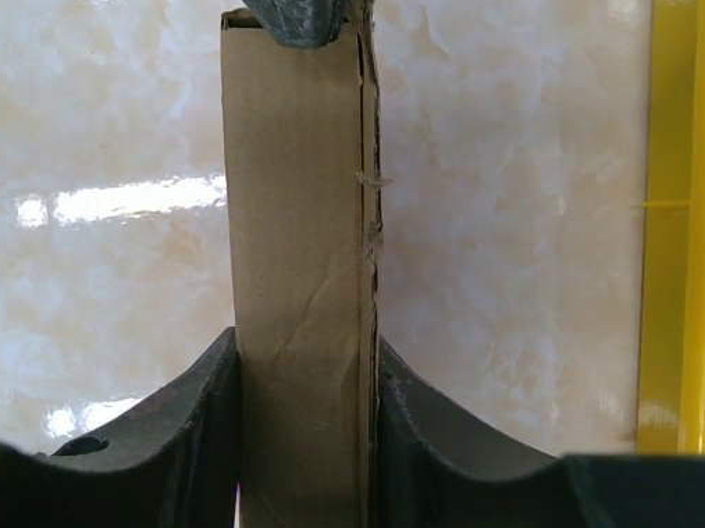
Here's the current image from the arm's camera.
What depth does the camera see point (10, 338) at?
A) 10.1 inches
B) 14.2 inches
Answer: A)
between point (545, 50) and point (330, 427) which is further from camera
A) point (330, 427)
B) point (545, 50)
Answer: B)
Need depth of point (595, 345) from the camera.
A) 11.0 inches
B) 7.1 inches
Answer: A)
